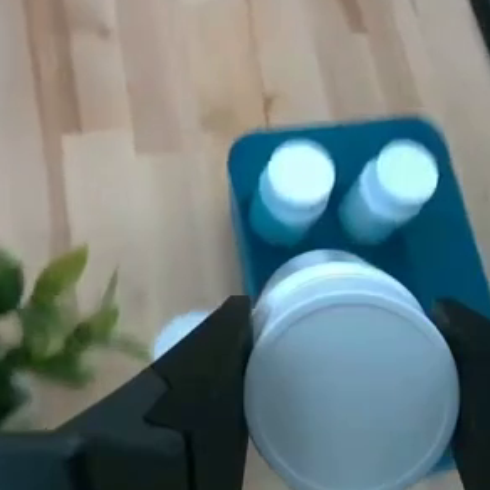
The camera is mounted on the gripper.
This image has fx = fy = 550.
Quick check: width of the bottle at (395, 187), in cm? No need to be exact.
Approximately 4 cm
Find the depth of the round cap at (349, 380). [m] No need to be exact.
Approximately 0.08 m
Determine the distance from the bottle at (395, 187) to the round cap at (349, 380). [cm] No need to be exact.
Approximately 22 cm
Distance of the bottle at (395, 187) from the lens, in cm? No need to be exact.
Approximately 29 cm
